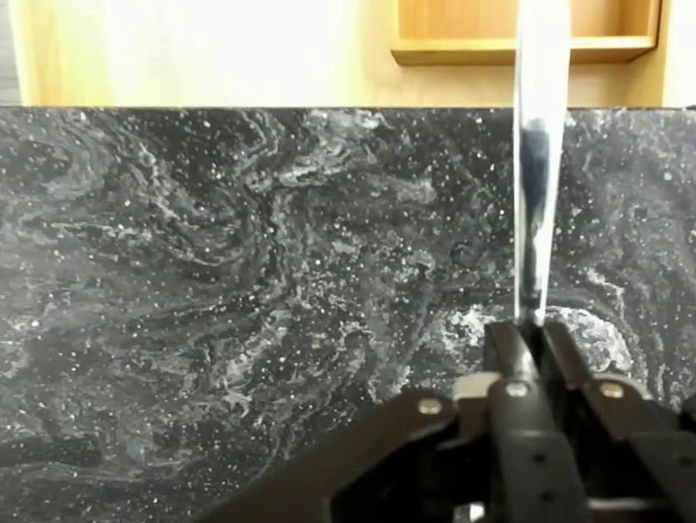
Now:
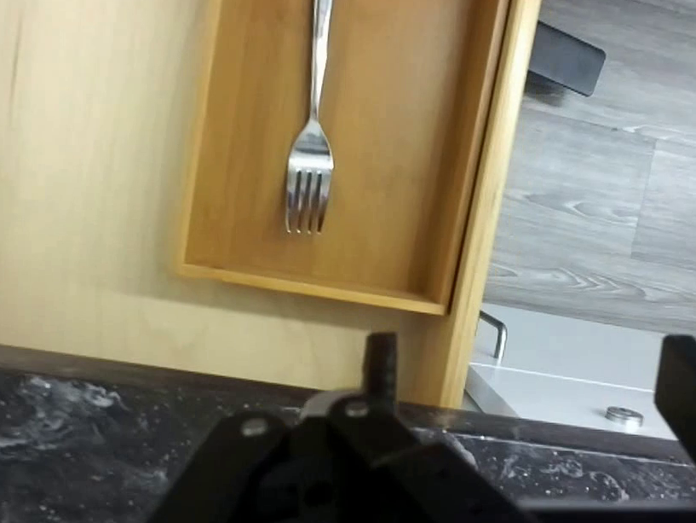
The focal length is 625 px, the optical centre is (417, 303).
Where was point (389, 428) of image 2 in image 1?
on the gripper
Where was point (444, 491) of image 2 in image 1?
on the gripper
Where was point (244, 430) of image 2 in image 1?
on the gripper
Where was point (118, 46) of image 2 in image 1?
out of view
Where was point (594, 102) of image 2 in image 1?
out of view
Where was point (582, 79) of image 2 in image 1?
out of view
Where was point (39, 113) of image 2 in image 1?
out of view
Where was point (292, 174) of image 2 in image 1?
out of view
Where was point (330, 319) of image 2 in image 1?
hidden
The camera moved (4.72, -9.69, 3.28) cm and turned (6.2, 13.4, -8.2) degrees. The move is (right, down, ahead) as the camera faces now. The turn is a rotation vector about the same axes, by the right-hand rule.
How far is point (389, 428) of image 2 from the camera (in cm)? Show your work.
Same point in image 1: it moves with the camera, so can't triangulate
Estimated depth: about 11.5 cm
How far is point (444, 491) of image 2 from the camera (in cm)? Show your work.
Same point in image 1: it moves with the camera, so can't triangulate
Estimated depth: about 9.0 cm
